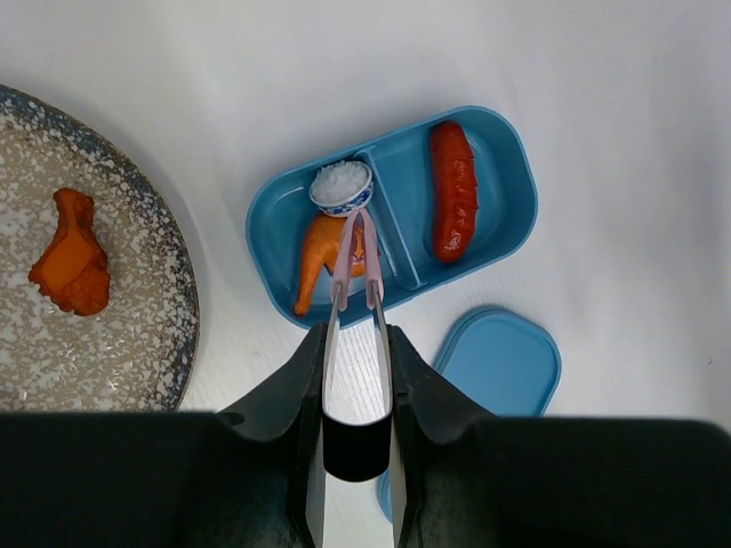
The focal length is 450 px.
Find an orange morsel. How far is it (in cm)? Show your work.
Position in the image: (70, 273)
Endpoints: (61, 310), (93, 208)
Apparent span = sqrt((93 - 61)^2 + (310 - 208)^2) = 107 px
True span ≈ 6.3 cm
Distance = focal length * true span / apparent span = 450 * 6.3 / 107 = 26.5 cm
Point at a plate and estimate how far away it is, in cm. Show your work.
Position in the image: (280, 216)
Endpoints: (364, 142), (422, 292)
Apparent span = sqrt((422 - 364)^2 + (292 - 142)^2) = 161 px
True span ≈ 10.4 cm
Distance = focal length * true span / apparent span = 450 * 10.4 / 161 = 29.1 cm
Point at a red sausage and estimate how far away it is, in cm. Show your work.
Position in the image: (452, 159)
Endpoints: (453, 122), (456, 260)
Apparent span = sqrt((456 - 453)^2 + (260 - 122)^2) = 138 px
True span ≈ 9.3 cm
Distance = focal length * true span / apparent span = 450 * 9.3 / 138 = 30.3 cm
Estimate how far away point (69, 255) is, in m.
0.248
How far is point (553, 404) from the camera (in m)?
0.364
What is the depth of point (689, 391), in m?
0.394
